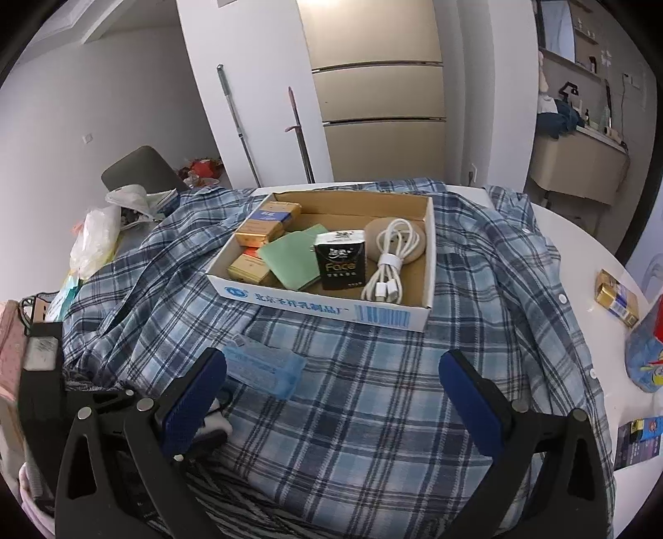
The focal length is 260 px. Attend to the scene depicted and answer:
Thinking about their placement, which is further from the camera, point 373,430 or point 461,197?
point 461,197

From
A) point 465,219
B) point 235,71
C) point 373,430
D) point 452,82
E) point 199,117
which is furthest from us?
point 199,117

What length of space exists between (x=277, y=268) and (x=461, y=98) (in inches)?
61.88

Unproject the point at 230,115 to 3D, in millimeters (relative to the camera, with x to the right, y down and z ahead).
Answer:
(-679, -1096, 1388)

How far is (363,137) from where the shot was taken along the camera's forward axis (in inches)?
38.23

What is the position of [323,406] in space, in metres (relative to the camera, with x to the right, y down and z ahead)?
(-0.005, 0.108, 0.193)

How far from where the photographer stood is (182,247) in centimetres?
36.7

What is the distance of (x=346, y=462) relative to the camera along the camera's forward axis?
6.18 inches

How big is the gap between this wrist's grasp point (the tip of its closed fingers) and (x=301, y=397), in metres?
0.102

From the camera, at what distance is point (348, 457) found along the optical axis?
0.524 ft

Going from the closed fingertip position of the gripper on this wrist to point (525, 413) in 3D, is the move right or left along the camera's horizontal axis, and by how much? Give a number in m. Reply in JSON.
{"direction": "right", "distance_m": 0.063}

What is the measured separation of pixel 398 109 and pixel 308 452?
109.8 centimetres

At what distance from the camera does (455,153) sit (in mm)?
1366

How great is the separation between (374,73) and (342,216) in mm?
809

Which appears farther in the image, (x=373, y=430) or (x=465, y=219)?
(x=465, y=219)

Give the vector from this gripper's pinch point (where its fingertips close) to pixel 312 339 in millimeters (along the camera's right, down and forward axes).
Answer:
(-19, 24, 112)

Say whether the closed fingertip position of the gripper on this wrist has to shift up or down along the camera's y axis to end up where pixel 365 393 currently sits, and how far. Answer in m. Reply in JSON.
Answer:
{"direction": "down", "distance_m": 0.061}

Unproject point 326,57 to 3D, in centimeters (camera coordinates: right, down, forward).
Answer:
(-1.6, -85.8, 72.4)

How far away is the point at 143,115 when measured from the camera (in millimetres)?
1839

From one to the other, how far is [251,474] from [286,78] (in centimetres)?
171.8

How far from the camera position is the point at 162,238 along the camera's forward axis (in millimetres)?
381

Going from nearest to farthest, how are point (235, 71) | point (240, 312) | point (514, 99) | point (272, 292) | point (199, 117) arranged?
1. point (272, 292)
2. point (240, 312)
3. point (514, 99)
4. point (235, 71)
5. point (199, 117)

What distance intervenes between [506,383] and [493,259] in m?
0.141

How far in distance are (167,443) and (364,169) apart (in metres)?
1.179

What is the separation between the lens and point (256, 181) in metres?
1.773

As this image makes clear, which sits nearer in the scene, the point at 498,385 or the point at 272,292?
the point at 498,385

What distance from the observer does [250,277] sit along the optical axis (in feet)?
0.917
